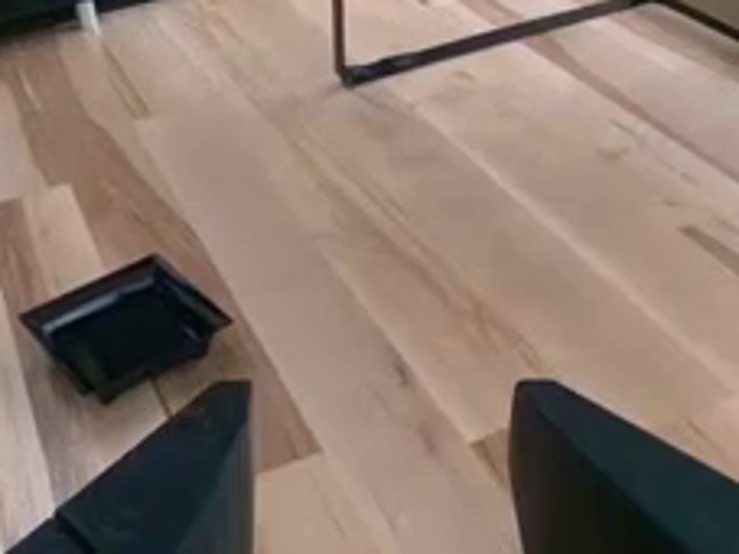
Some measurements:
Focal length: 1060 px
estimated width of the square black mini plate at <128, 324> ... 5.9 cm
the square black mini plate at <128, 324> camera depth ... 40.4 cm
